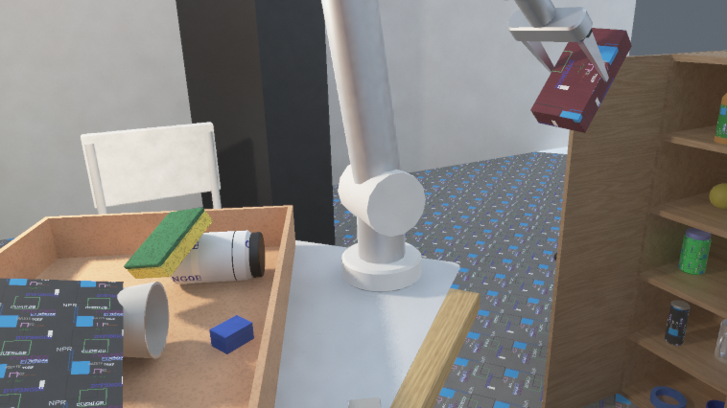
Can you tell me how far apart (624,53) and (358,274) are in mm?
579

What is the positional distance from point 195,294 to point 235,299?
2.52 inches

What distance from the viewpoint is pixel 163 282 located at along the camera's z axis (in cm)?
82.0

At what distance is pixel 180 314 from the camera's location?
728 mm

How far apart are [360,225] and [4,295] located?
16.83 inches

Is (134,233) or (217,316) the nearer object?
(217,316)

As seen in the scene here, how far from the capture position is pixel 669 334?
62.81 inches

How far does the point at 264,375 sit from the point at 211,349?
18.4 cm

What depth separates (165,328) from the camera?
670 millimetres

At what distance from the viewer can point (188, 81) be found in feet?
7.441

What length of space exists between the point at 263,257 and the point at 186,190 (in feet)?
4.120

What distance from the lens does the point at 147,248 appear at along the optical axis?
736 mm

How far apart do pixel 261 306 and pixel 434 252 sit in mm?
2179

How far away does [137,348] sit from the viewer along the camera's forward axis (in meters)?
0.598

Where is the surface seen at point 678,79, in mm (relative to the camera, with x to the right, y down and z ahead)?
(862, -342, 1411)

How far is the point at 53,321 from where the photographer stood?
552 mm

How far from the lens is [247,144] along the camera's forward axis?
2239 mm

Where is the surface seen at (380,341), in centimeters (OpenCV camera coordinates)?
(2.1, 17.0, 65.6)

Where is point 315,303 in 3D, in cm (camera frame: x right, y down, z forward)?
(-6.8, 13.9, 75.0)
